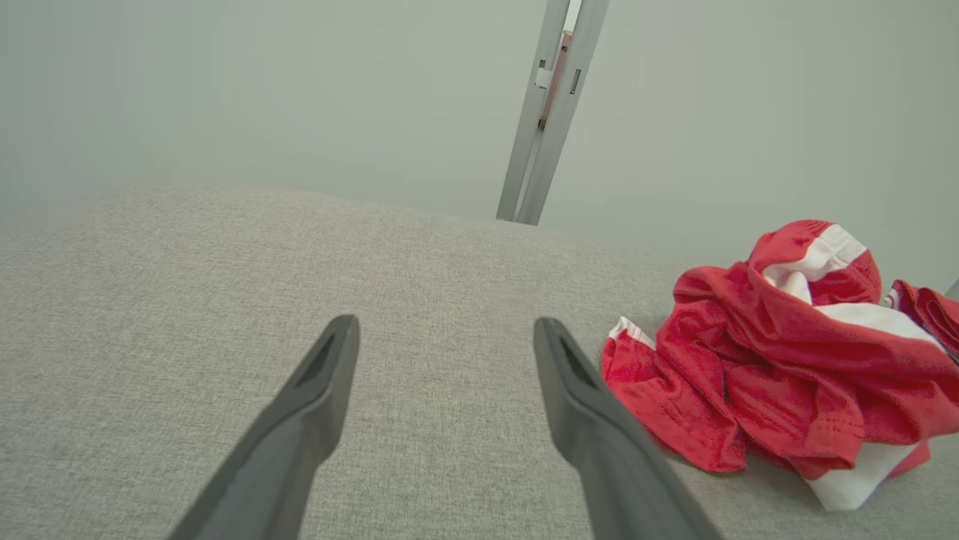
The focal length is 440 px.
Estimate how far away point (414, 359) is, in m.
0.255
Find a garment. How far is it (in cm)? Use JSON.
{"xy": [789, 366], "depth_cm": 20.8}
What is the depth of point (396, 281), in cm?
31.8
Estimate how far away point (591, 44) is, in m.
0.630
